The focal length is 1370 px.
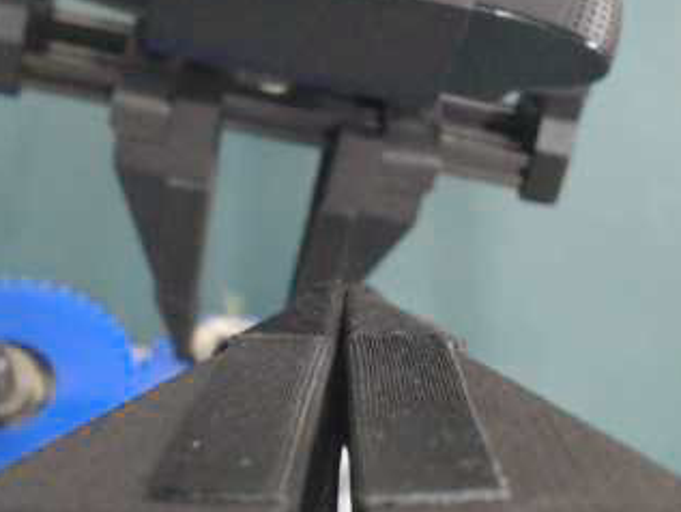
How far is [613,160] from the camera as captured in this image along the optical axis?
60.2 cm

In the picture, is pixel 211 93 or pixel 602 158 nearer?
pixel 211 93

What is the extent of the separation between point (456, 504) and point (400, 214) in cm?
26.0

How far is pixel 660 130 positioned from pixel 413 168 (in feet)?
1.035

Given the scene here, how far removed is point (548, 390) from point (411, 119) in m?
0.201

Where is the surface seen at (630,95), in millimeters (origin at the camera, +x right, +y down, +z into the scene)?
(135, -75, 636)

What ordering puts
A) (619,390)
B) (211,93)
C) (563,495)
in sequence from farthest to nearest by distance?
(619,390) → (211,93) → (563,495)

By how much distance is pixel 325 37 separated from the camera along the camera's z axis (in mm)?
290

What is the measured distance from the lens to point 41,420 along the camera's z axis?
383mm

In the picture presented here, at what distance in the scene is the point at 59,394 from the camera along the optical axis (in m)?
0.390

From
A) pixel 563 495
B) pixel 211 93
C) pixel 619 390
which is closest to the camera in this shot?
pixel 563 495

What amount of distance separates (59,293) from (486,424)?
329 millimetres

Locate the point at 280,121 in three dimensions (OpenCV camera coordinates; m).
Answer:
(-0.015, -0.033, 0.338)

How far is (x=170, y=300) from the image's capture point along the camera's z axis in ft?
1.235

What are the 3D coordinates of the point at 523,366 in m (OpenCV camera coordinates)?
(0.069, 0.042, 0.513)

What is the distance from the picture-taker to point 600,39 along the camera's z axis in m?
0.308

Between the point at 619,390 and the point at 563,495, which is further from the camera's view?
the point at 619,390

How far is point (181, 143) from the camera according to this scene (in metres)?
0.330

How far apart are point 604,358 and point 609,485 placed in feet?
1.444

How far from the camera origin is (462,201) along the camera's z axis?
0.574m

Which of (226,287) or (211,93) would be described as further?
(226,287)

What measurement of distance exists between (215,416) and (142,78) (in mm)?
228

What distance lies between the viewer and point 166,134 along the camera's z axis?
12.96 inches
